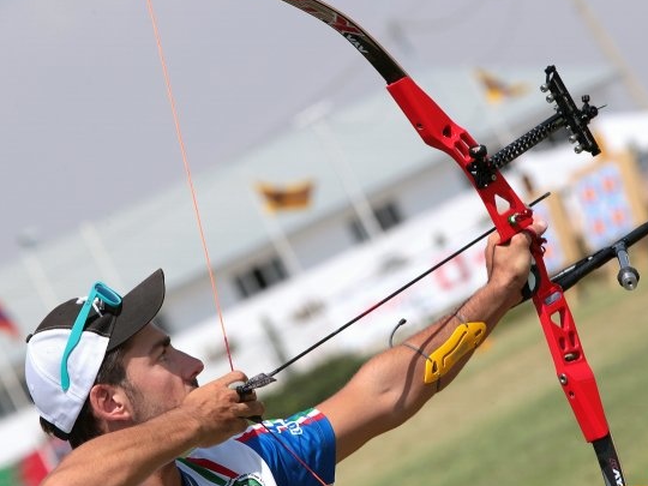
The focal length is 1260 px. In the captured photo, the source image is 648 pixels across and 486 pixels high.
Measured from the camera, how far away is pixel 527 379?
42.6 ft

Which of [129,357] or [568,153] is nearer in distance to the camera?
[129,357]

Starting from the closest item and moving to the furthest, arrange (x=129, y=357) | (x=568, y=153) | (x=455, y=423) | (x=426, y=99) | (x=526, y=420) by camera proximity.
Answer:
(x=129, y=357)
(x=426, y=99)
(x=526, y=420)
(x=455, y=423)
(x=568, y=153)

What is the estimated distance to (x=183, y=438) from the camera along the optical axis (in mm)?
2799

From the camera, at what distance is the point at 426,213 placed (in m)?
39.5

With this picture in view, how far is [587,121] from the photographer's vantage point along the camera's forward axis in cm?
361

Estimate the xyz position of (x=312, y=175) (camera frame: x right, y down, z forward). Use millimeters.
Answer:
(-370, -2183, 40910)

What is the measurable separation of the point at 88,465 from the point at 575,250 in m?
16.2

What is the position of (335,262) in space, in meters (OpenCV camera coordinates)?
(0.35, 0.59, 38.47)

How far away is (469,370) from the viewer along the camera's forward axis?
1637 centimetres

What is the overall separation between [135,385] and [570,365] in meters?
1.32

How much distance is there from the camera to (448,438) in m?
11.6

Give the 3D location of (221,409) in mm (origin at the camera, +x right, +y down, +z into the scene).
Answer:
(-237, 386, 2912)

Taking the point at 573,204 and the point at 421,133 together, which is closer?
the point at 421,133

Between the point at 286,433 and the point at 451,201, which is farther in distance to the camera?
the point at 451,201

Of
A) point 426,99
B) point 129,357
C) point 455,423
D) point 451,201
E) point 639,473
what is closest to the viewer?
point 129,357

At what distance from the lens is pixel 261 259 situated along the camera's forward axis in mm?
38407

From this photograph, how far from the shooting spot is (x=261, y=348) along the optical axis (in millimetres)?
24545

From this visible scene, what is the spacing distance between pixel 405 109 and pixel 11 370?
34.1m

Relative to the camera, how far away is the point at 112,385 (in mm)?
3127

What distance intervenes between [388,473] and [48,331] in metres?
8.25

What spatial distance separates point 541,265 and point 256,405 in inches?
44.9

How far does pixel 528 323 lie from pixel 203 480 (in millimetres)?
16479
